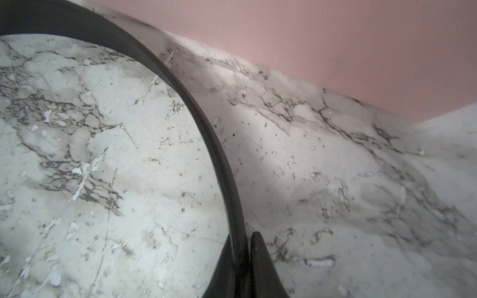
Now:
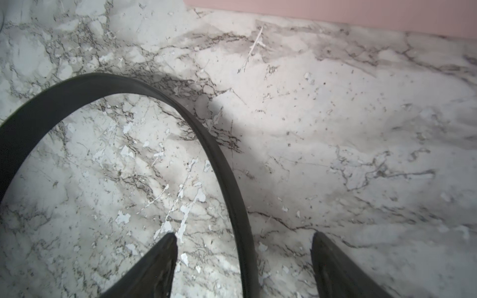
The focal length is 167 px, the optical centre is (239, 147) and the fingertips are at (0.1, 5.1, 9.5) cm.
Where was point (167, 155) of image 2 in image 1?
[16, 211]
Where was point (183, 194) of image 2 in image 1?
[29, 272]
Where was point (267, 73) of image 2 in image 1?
[170, 110]
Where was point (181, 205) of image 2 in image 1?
[23, 289]
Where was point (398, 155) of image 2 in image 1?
[301, 235]
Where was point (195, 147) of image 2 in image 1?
[59, 202]
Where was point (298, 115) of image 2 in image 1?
[199, 171]
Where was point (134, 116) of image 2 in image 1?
out of view
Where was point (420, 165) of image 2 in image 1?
[322, 249]
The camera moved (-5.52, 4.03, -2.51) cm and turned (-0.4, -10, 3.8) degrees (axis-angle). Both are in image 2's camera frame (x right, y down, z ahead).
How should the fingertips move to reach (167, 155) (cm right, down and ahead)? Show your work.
In image 1: (16, 211)
Lens distortion: small
Corrected for the turn = (16, 211) rotated by (0.4, 10, -3.8) degrees = (86, 210)
Parallax in x = 86 - 167 = -81 px
Pixels from centre = 86 - 239 = -153 px
Depth = (focal length × move right - pixels from centre × move ahead) / parallax = (167 × (-5.52) - (-153) × (-2.51)) / (-81) = (-921.84 - 384.03) / (-81) = -1305.87 / (-81) = 16.1 cm
Right of the camera = (x - centre x) × depth / focal length = (167 - 239) × 16.1 / 167 = -6.9 cm
Down from the camera = (y - centre y) × depth / focal length = (155 - 147) × 16.1 / 167 = 0.8 cm
Offset = (right, down, depth) - fingertips = (-6.9, 0.8, 16.1) - (0.1, 5.1, 9.5) = (-7.0, -4.3, 6.6) cm
Would closing now pinch that exact spot? no
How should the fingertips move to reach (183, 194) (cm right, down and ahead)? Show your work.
In image 1: (29, 272)
Lens distortion: small
Corrected for the turn = (29, 272) rotated by (0.4, 10, -3.8) degrees = (99, 260)
Parallax in x = 99 - 183 = -84 px
Pixels from centre = 99 - 239 = -140 px
Depth = (focal length × move right - pixels from centre × move ahead) / parallax = (167 × (-5.52) - (-140) × (-2.51)) / (-84) = (-921.84 - 351.4) / (-84) = -1273.24 / (-84) = 15.2 cm
Right of the camera ≈ -5.1 cm
Down from the camera ≈ 3.9 cm
Offset = (right, down, depth) - fingertips = (-5.1, 3.9, 15.2) - (0.1, 5.1, 9.5) = (-5.2, -1.2, 5.7) cm
Would closing now pinch that exact spot? no
